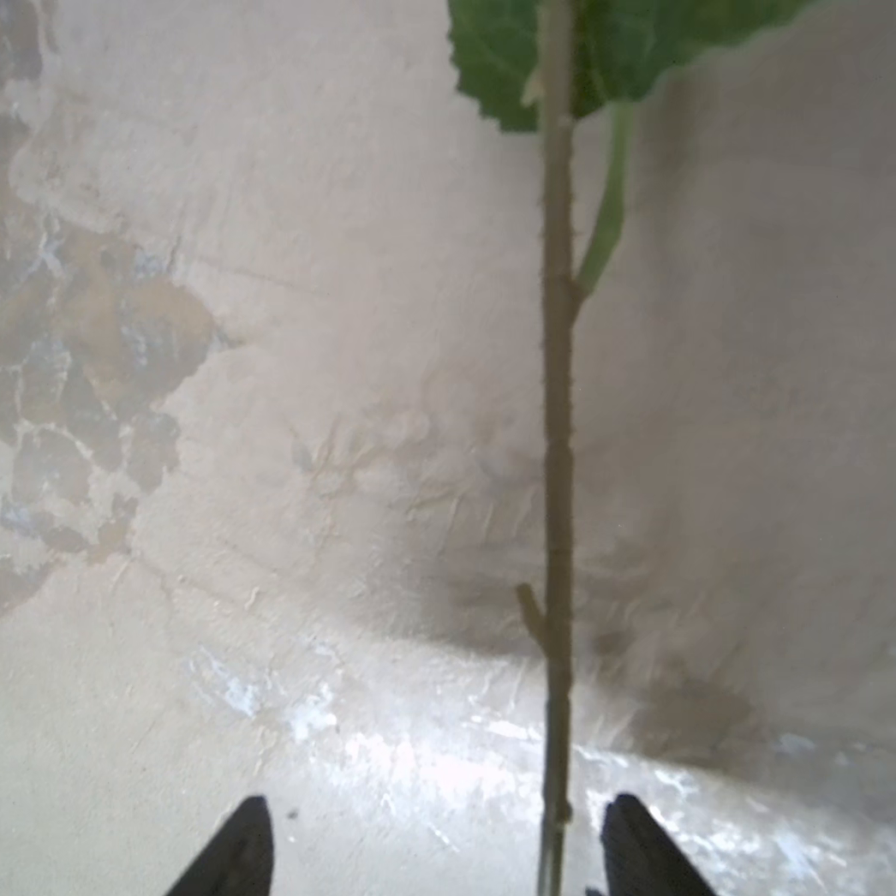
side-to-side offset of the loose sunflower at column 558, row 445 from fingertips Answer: right 2.1 cm
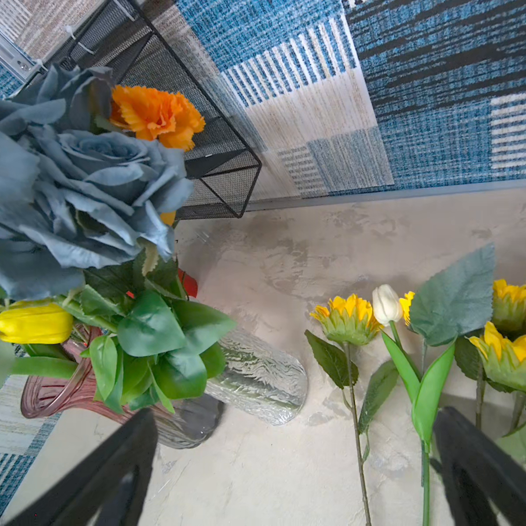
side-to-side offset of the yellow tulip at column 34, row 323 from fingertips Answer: left 19.1 cm
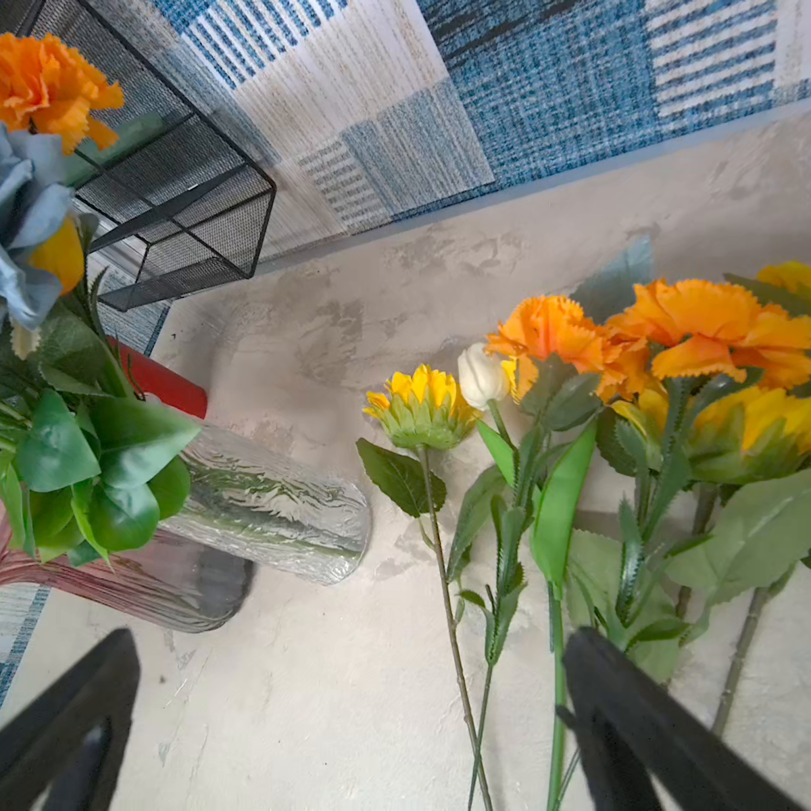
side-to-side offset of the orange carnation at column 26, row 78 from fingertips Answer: left 14.1 cm
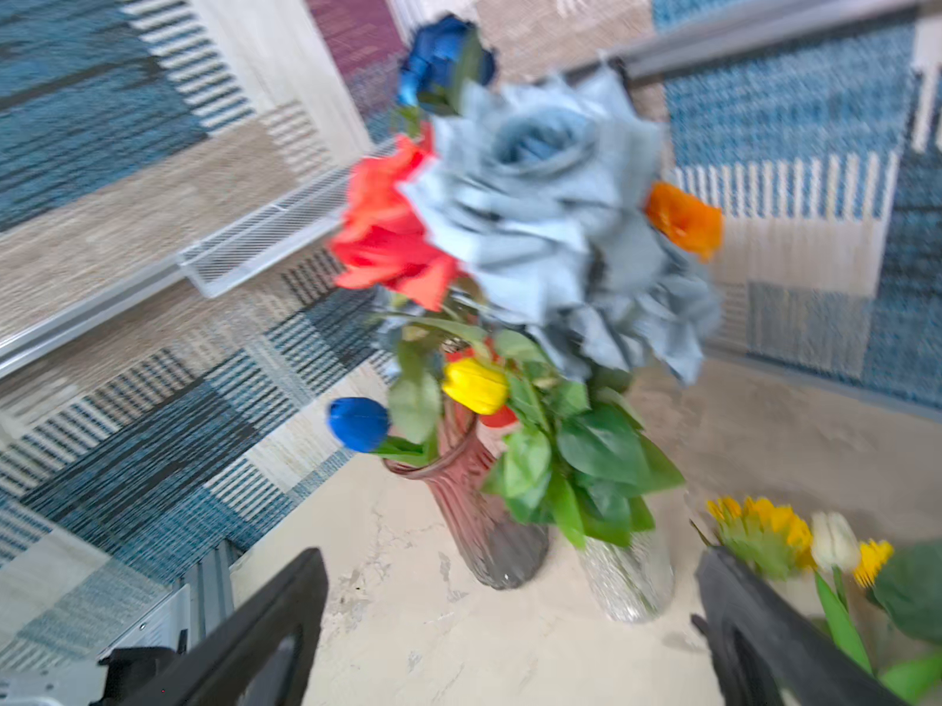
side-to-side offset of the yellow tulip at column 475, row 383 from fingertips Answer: left 2.7 cm
